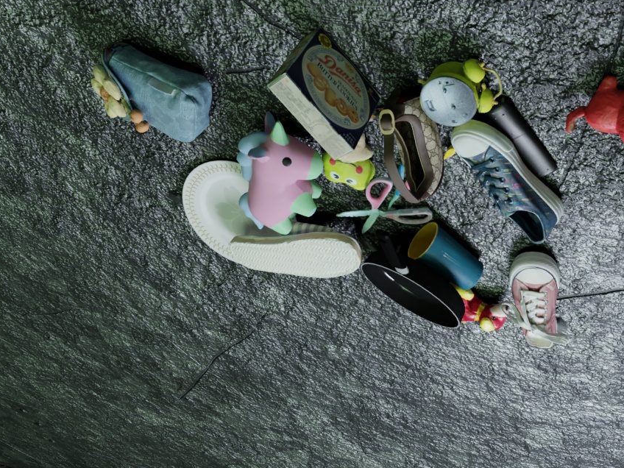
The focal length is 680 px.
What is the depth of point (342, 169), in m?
1.089
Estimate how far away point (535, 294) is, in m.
1.153
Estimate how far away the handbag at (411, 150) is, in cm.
99.4
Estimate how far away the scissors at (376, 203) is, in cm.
116.8
